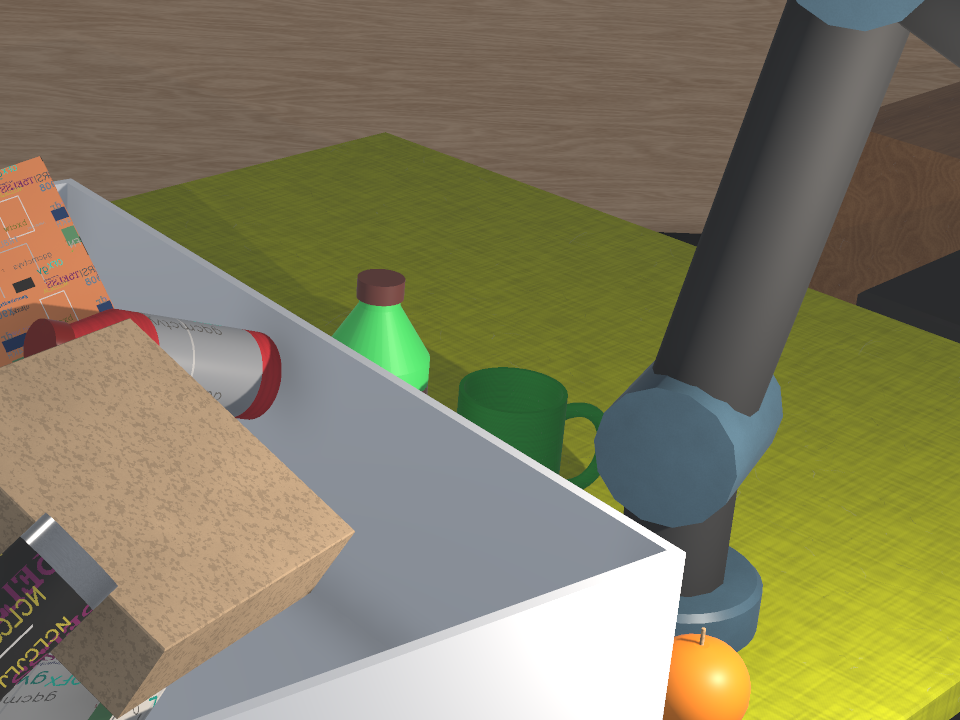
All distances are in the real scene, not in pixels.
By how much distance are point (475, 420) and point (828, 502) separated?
281 millimetres

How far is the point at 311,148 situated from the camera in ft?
13.28

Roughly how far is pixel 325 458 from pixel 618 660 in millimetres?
288

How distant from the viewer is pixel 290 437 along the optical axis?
4.117 feet

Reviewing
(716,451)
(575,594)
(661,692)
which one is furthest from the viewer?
(716,451)

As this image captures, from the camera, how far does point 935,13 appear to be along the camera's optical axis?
3.417 feet

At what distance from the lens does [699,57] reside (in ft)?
13.31

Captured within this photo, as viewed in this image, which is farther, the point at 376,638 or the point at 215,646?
the point at 376,638

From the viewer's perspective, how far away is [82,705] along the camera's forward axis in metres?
0.97

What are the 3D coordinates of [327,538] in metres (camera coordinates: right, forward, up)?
(-0.077, 1.046, -0.090)

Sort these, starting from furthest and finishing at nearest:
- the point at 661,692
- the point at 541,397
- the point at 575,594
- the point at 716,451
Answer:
the point at 541,397 → the point at 716,451 → the point at 661,692 → the point at 575,594

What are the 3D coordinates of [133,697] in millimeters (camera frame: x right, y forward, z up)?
(-156, 936, -152)

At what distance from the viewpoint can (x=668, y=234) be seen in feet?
13.76

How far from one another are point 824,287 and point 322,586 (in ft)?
6.77

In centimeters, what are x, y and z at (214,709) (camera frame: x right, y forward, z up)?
(-14.7, 114.6, -19.3)

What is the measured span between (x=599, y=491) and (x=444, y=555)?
0.29m

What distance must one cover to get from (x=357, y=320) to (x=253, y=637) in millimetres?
211

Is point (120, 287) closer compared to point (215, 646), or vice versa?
point (215, 646)

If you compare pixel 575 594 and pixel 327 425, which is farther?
pixel 327 425

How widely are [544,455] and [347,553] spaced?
0.16m

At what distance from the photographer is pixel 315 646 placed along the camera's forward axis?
1213 millimetres

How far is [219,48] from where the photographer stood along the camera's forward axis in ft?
12.94

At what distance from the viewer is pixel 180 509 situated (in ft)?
3.28
